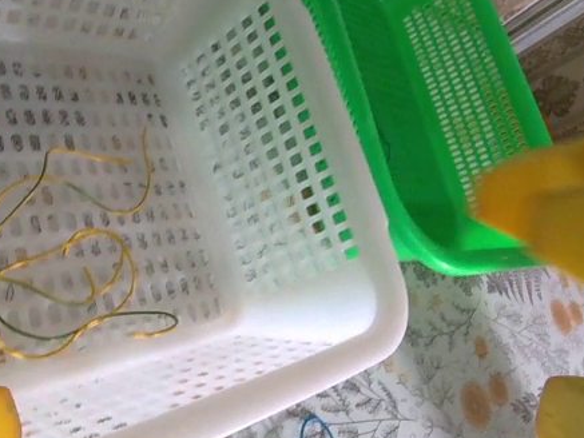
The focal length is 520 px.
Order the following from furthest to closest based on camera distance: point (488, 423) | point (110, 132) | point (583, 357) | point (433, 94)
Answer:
point (583, 357)
point (433, 94)
point (488, 423)
point (110, 132)

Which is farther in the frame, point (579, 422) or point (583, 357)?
point (583, 357)

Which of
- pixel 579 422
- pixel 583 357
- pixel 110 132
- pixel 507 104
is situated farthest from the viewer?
pixel 583 357

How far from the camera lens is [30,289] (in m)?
0.241

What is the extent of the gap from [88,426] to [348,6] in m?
0.484

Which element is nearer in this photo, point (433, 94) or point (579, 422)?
point (579, 422)

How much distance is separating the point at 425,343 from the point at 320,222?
196mm

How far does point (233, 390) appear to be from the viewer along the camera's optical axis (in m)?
0.193

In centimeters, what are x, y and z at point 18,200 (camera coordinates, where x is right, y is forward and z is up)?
(-14.1, 26.0, 0.9)

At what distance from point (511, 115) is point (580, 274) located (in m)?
0.431

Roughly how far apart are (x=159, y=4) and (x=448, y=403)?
14.42 inches

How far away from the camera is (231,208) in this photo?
0.325m

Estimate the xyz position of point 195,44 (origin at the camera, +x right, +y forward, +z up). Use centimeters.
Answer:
(-6.3, 33.8, 11.5)

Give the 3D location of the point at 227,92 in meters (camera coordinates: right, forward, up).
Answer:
(-0.040, 0.323, 0.079)

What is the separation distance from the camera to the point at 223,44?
0.324 metres

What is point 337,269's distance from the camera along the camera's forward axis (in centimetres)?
28.4

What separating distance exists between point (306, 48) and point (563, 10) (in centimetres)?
63.7

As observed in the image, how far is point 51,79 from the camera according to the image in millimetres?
299

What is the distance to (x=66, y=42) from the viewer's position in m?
0.311

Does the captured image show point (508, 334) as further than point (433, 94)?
No

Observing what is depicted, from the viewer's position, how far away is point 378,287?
268mm

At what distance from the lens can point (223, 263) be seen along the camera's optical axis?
13.10 inches

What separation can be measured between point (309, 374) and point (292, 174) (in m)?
0.122
